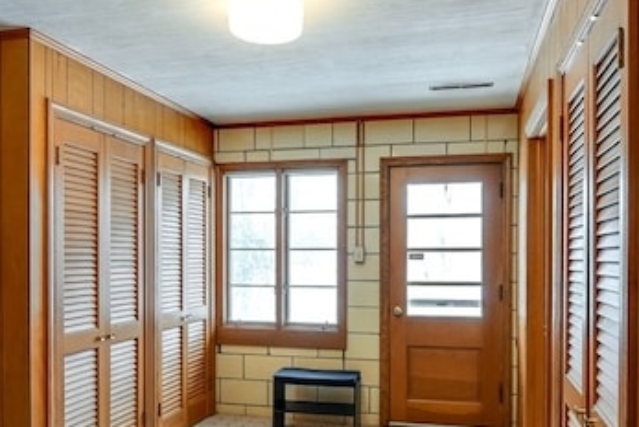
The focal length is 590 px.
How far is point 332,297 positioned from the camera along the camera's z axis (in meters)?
4.68

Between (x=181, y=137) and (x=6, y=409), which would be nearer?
(x=6, y=409)

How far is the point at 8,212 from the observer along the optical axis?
9.52 feet

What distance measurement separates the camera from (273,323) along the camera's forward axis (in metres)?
4.77

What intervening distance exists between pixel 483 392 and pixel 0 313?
3235mm

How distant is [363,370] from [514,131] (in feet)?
6.98

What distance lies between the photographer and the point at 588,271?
1744 millimetres

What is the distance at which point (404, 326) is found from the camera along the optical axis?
4.48 meters

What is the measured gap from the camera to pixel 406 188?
4.56 metres

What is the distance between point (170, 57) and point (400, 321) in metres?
2.49

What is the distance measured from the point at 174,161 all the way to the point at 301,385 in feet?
6.36

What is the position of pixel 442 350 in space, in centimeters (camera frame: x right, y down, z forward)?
(94, 105, 441)

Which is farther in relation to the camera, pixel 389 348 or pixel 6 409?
pixel 389 348

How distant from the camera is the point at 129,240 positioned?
376 cm

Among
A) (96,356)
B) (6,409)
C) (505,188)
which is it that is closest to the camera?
(6,409)

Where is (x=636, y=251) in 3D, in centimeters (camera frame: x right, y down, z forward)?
(69, 8, 127)

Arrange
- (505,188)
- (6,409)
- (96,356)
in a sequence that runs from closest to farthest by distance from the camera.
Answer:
(6,409)
(96,356)
(505,188)

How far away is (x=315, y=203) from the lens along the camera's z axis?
478cm

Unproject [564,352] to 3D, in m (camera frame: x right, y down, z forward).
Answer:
(0.92, 0.52, 2.15)

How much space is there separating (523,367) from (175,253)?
253 centimetres

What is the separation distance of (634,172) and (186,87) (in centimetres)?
310

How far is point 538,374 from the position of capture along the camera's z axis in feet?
11.7

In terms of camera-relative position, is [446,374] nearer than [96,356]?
No
